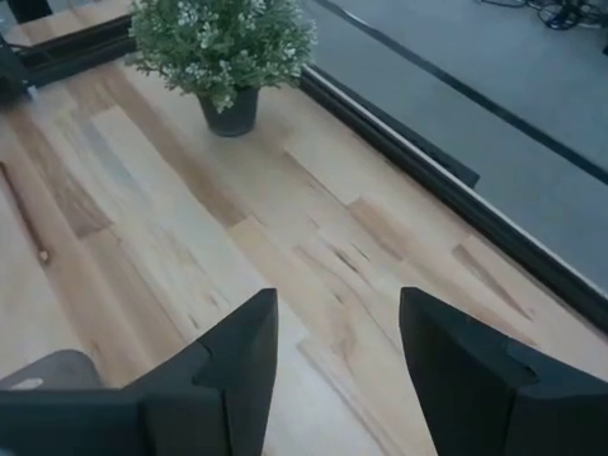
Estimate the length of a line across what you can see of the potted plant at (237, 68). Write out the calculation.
True span ≈ 17.2 cm
Opposite edges: (137, 68), (301, 68)
Span in the image = 301 − 137 = 164 px
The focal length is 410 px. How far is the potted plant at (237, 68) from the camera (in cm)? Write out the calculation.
Depth = focal length × true span ÷ span in the image = 410 × 17.2 ÷ 164 = 43.0 cm
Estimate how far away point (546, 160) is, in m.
1.744
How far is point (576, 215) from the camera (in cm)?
157.2
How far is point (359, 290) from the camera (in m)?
0.421
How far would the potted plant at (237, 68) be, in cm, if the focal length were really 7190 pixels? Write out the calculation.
Depth = focal length × true span ÷ span in the image = 7190 × 17.2 ÷ 164 = 754.1 cm
